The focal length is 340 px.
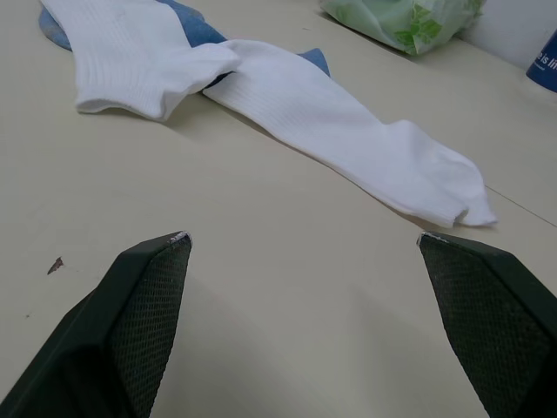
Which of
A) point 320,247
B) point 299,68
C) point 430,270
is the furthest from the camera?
point 299,68

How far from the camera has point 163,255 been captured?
80 millimetres

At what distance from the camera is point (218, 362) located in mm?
110

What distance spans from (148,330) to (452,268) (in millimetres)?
73

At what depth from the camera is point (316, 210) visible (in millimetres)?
178

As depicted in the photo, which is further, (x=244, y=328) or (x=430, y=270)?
(x=244, y=328)

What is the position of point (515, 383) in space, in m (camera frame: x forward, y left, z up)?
(0.063, -0.044, -0.033)

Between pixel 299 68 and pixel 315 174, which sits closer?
pixel 315 174

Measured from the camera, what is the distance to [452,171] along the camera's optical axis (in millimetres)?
233

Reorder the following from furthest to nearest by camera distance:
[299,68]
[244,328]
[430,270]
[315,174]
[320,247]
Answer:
1. [299,68]
2. [315,174]
3. [320,247]
4. [244,328]
5. [430,270]

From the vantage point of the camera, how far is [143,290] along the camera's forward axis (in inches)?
2.66

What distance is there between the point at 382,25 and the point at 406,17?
0.087 feet

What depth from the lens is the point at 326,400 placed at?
11.4 centimetres

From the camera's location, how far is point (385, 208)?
0.641ft

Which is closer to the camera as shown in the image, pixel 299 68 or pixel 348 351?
pixel 348 351

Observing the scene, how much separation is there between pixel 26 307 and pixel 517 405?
0.430 feet

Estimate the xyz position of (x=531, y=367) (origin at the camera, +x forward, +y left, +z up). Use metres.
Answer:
(0.059, -0.044, -0.028)

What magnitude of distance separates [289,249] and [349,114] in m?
0.135

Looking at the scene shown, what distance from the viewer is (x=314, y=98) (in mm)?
240

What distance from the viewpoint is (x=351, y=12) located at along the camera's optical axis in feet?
1.292

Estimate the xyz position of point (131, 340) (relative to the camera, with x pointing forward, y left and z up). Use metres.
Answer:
(0.062, 0.027, -0.024)

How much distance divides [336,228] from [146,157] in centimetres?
10.1

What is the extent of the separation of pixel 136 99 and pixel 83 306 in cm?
16.1
